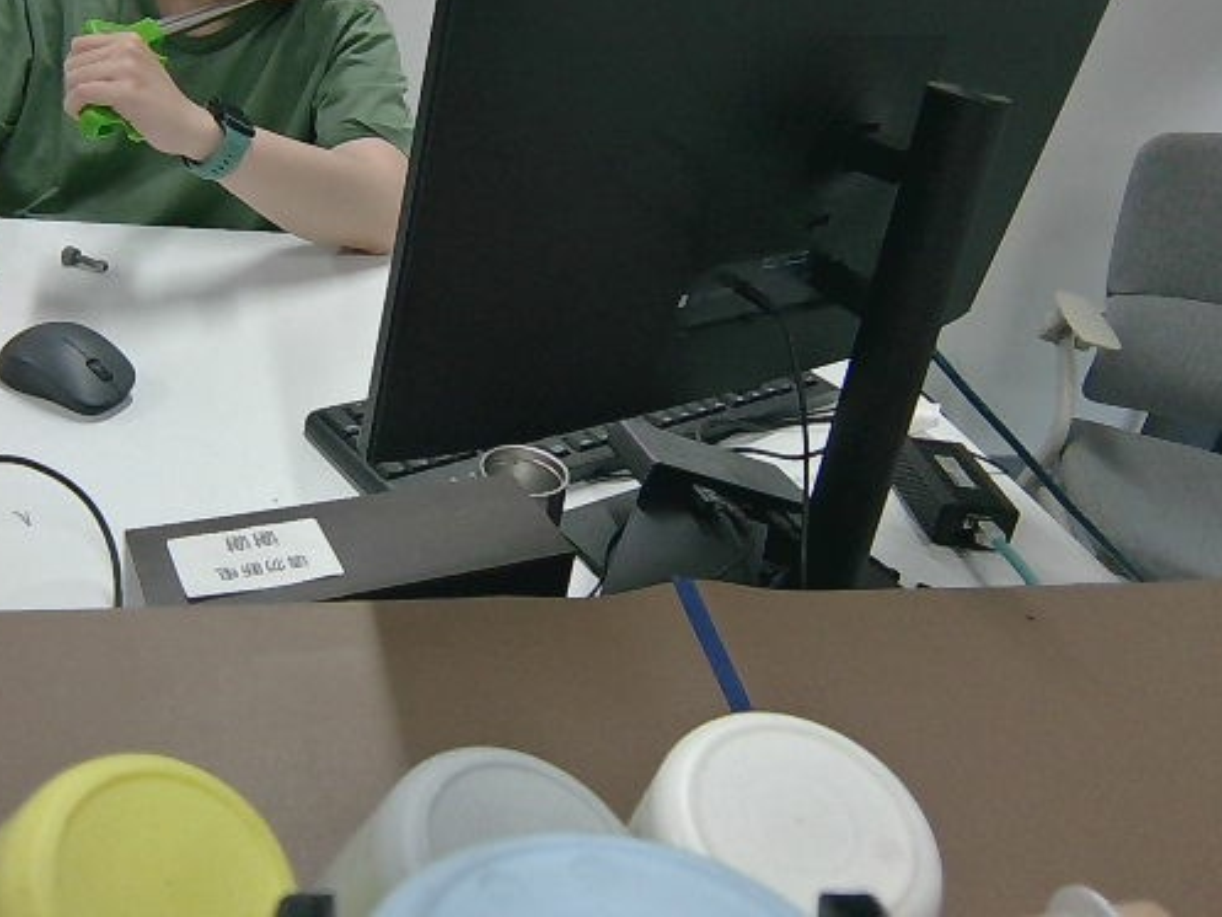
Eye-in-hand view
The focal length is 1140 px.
How wide do my fingers need to spread to hold the mouse at pixel [57, 362] in cm? Round it.
Answer:
6 cm
The mouse at pixel [57, 362] — how long is it in cm? Round it.
Answer:
9 cm
How much distance lies between the mouse at pixel [57, 362] and the small white label at pixel [269, 554], point to point in cm? Round it.
Answer:
31 cm
Let me know the length of the small white label at pixel [269, 554]. Answer in cm. Round it.
Answer:
8 cm
I'd like the distance from the camera to the small white label at pixel [269, 554]. Answer in cm. Round it.
Answer:
58 cm
